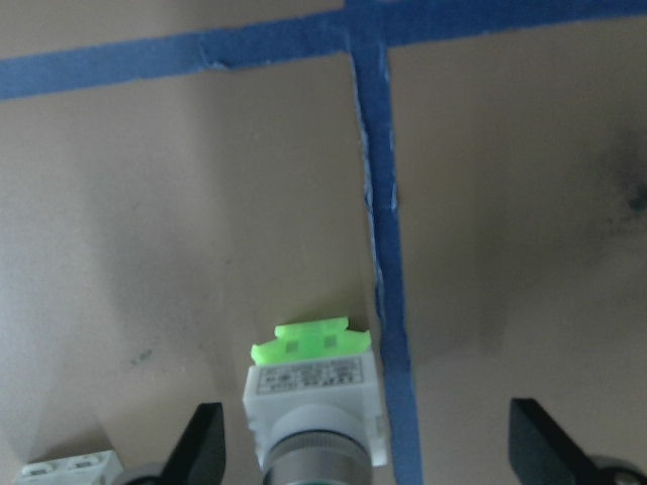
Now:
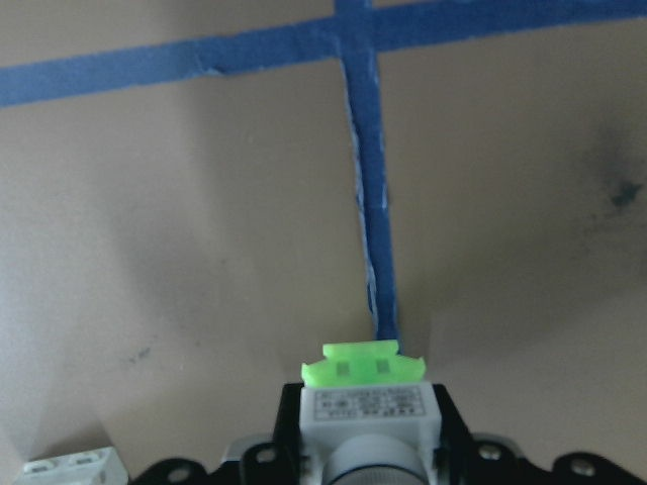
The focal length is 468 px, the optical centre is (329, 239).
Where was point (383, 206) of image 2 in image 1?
[393, 207]
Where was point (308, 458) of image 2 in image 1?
moved
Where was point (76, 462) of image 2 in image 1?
[75, 465]
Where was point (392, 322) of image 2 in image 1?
[401, 327]
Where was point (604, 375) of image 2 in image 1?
[618, 383]
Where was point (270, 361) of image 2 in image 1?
hidden
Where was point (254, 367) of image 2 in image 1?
hidden
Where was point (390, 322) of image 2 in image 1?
[399, 327]
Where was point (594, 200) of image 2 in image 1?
[612, 202]
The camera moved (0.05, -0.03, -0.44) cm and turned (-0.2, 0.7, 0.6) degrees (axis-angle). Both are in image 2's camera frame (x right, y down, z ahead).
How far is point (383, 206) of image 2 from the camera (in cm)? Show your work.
Match in image 1: (393, 207)
Lens distortion: small
With the camera's turn undone = (393, 207) rotated by (0.2, -0.7, -0.6) degrees = (387, 205)
Parallax in x = 387 - 383 = 4 px, too small to triangulate
Estimated depth ≈ 14.5 cm
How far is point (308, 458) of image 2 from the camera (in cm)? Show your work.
Match in image 1: it moved, so can't triangulate
Estimated depth ≈ 11.8 cm
